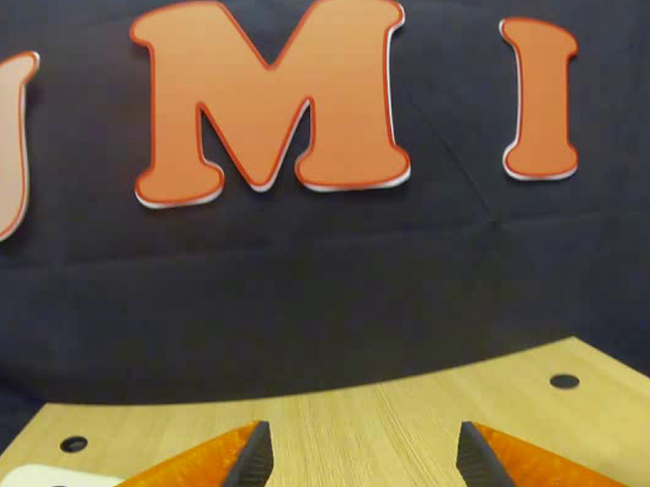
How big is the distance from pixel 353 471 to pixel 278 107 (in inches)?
21.23

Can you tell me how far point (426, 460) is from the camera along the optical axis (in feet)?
1.46

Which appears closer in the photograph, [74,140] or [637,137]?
[74,140]

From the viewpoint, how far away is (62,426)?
55.3cm

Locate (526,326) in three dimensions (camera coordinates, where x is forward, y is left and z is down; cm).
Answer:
(62.3, -35.8, 16.8)

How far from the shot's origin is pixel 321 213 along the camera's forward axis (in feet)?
1.64

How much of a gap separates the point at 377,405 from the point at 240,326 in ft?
0.87

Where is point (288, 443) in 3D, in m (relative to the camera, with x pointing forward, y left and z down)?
(0.518, 0.061, 0.338)

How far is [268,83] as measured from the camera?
0.43 m

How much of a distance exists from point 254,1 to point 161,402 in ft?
2.24

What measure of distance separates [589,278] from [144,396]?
32.48 inches

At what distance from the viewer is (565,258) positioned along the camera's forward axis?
0.59 metres

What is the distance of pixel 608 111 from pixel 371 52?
0.43m

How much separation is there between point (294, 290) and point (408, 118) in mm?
299

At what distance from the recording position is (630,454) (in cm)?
32.8

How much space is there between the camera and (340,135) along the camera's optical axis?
1.506 ft

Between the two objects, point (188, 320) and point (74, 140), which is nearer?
point (74, 140)

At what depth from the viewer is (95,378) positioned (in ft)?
1.75

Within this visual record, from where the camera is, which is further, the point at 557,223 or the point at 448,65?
the point at 557,223

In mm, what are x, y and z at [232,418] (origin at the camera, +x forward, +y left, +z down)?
(573, 158, 322)

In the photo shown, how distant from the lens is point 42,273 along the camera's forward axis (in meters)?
0.46
